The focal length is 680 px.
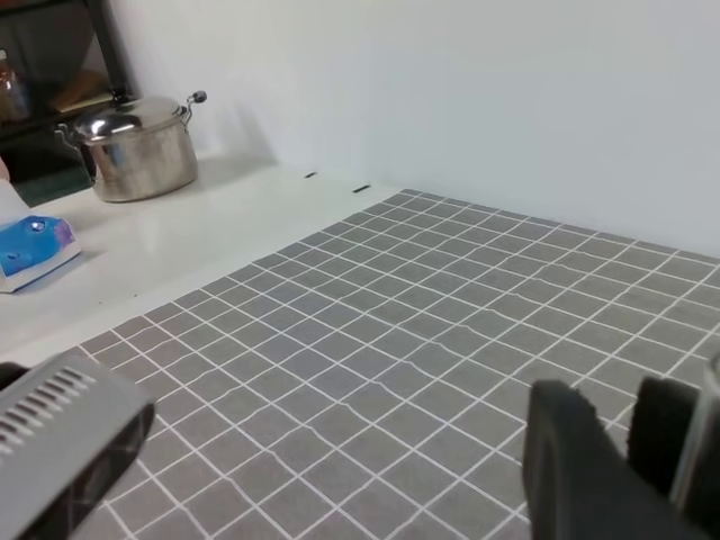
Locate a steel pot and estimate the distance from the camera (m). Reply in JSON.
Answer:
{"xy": [136, 147], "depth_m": 1.196}

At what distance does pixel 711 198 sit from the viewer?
69.0cm

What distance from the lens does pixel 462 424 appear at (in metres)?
0.536

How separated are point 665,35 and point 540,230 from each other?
0.844ft

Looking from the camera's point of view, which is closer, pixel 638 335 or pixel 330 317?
pixel 638 335

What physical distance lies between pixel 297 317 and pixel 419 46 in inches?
16.14

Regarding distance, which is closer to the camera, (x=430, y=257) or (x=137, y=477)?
(x=137, y=477)

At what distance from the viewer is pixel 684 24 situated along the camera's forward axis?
0.633 metres

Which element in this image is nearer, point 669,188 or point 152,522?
point 152,522

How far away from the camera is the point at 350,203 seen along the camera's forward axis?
1.022m

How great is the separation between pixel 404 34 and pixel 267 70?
0.354 m

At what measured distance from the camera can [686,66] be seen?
2.132ft

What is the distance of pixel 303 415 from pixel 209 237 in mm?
470

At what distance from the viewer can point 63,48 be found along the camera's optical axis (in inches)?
68.43

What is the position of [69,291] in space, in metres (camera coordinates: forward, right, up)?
(0.881, -0.356, -0.003)

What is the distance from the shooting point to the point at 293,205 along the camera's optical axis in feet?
3.446

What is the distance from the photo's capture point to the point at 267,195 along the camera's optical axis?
111.5 cm

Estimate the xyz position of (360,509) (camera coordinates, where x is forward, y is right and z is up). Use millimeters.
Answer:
(472, 9, -151)
